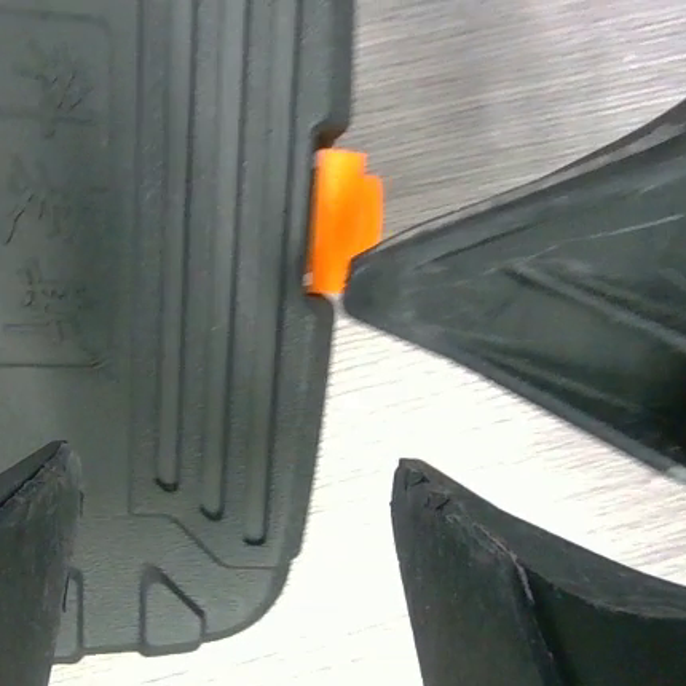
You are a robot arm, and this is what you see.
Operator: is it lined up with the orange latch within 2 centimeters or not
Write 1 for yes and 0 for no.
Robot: 0
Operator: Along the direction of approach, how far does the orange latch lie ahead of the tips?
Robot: 6.6 centimeters.
